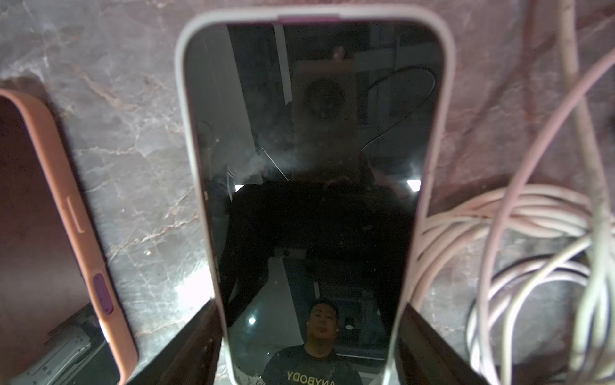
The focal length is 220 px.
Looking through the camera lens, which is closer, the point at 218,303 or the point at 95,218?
the point at 218,303

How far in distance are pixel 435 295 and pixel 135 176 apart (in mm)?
171

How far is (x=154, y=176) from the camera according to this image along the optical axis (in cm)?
11.0

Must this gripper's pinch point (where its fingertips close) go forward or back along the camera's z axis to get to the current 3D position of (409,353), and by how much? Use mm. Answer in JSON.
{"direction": "back", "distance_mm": 18}

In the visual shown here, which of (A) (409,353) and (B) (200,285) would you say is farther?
(B) (200,285)

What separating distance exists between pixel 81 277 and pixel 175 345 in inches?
3.13

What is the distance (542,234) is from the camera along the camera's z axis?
102 mm

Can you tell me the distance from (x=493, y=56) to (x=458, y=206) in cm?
6.8

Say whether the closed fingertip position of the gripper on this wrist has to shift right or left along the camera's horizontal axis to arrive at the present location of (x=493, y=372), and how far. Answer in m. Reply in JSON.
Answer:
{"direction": "right", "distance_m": 0.081}

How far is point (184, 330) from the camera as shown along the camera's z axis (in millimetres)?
74

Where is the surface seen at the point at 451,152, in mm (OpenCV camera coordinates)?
(75, -17, 109)

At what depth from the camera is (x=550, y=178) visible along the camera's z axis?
0.363 feet

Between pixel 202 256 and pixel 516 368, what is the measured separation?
0.193 meters

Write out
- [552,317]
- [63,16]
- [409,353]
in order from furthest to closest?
[552,317] → [63,16] → [409,353]

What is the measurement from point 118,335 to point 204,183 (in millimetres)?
106

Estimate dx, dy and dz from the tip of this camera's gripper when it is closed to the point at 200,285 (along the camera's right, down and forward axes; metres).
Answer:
(-0.057, -0.001, 0.024)

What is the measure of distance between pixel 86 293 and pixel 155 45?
11.8 centimetres

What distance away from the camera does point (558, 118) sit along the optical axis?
84mm

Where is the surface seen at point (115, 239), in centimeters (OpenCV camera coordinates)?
(-10.0, 2.5, 11.4)

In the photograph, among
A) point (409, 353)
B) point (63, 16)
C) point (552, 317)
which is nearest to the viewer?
point (409, 353)

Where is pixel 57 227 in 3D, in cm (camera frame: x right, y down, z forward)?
(-11.8, 1.7, 10.3)

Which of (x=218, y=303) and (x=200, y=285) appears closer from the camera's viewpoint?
(x=218, y=303)

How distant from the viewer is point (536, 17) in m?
0.099

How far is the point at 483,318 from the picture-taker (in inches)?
3.61

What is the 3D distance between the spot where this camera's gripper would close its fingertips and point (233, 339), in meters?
0.034

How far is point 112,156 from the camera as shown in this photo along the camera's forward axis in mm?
108

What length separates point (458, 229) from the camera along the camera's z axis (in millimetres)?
102
